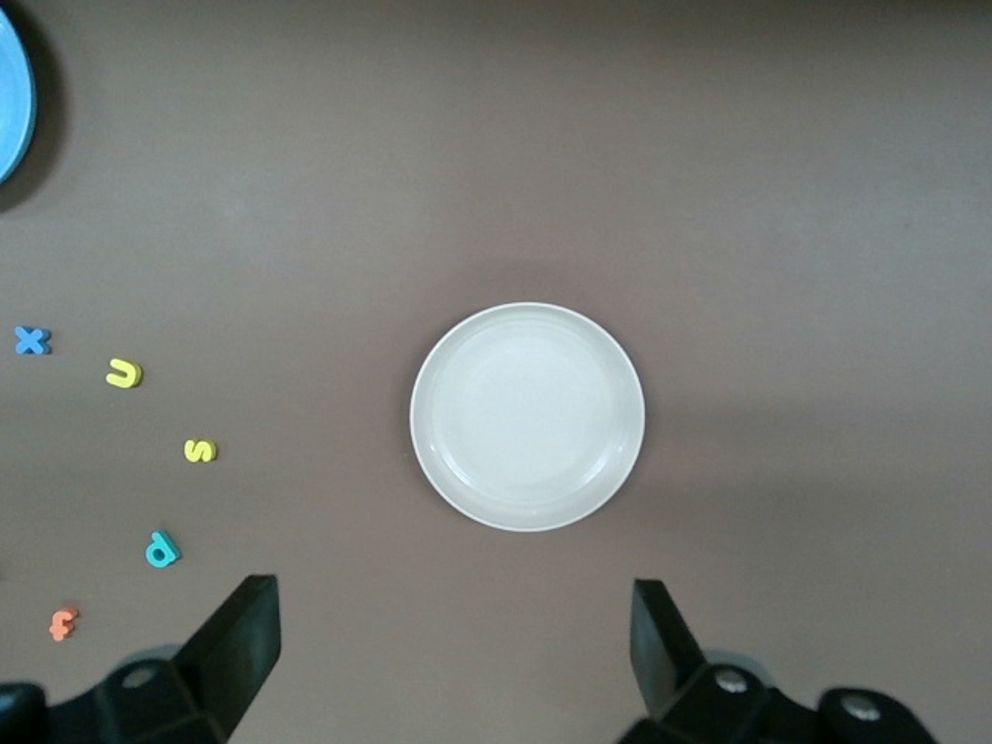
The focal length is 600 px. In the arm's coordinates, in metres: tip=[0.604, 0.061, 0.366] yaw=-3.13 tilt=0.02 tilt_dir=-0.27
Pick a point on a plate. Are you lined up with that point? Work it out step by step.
Plate: at (529, 399)
Spot straight below the gripper: (493, 397)
Gap right in the image ≈ 0.032 m
Gap up in the image ≈ -0.001 m
Image right, in the arm's axes = (cos(yaw), sin(yaw)) = (cos(-3.13), sin(-3.13)) = (-1.000, -0.012)
Image up, in the arm's axes = (-sin(yaw), cos(yaw)) = (0.012, -1.000)
Move = gap right * image right + gap up * image up = 0.032 * (-1.000, -0.012) + (-0.001) * (0.012, -1.000) = (-0.032, 0.001) m
Goal = tip + move = (0.604, 0.061) + (-0.032, 0.001) = (0.572, 0.062) m
Length of the move = sqrt((-0.032)^2 + 0.001^2) = 0.032 m
Lined up (within 0.02 m)? 0.032 >= 0.02, so no
